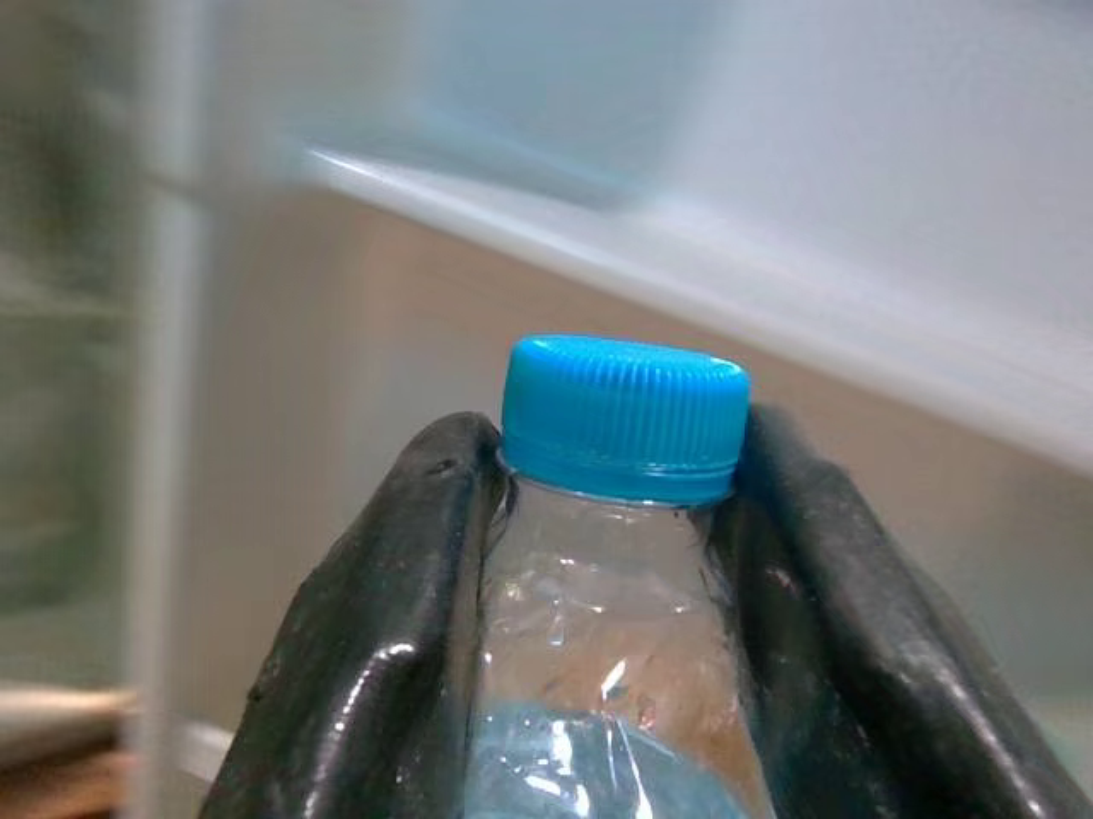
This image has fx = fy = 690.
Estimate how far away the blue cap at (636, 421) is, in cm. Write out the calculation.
Actual size ≈ 2.9 cm
Opposite edges: (505, 403), (741, 437)
Size in the image = √((741 − 505)² + (437 − 403)²) = 238 px
Distance from the camera = focal length × actual size ÷ size in the image = 690 × 2.9 ÷ 238 = 8.4 cm
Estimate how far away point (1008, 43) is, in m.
0.175
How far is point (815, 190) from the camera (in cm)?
19.2
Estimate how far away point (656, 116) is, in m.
0.193
